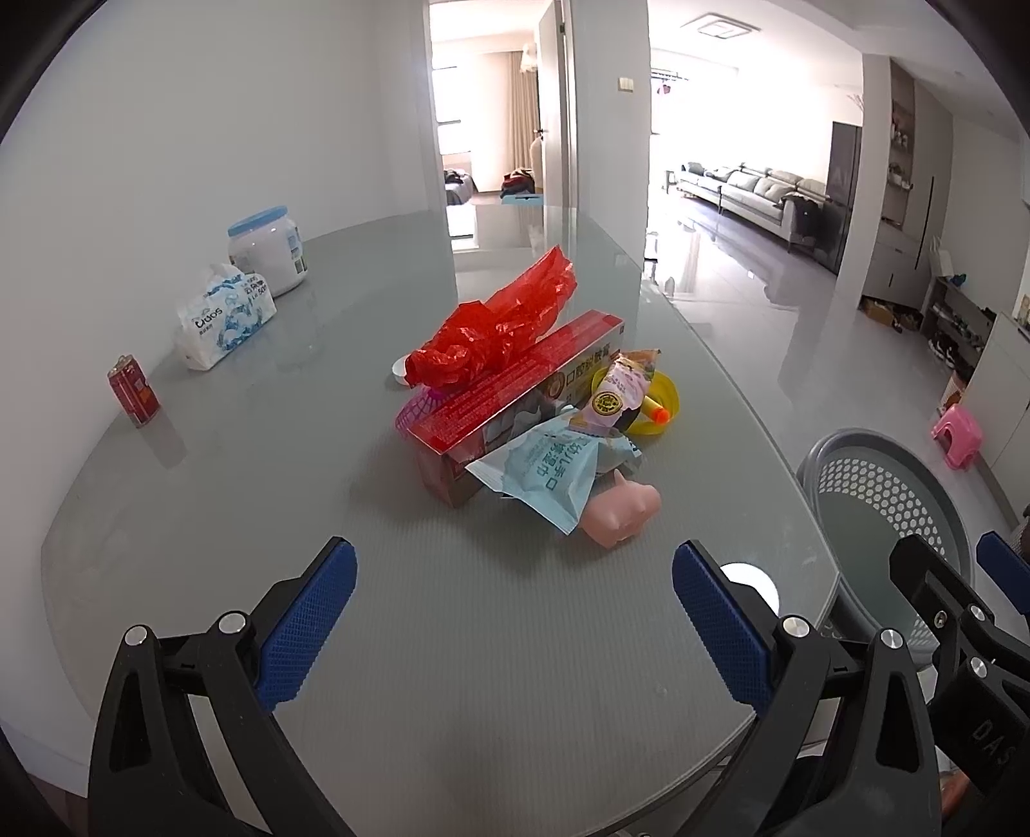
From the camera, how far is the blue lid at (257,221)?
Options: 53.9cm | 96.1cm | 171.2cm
53.9cm
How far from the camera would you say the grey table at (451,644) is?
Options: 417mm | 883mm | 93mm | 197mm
197mm
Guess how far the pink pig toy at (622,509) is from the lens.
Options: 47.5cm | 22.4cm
22.4cm
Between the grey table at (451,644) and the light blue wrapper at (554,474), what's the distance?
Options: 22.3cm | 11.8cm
11.8cm
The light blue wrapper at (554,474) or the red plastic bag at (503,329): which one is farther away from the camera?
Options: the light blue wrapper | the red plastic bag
the red plastic bag
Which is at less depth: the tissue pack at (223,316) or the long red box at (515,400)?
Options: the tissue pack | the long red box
the long red box
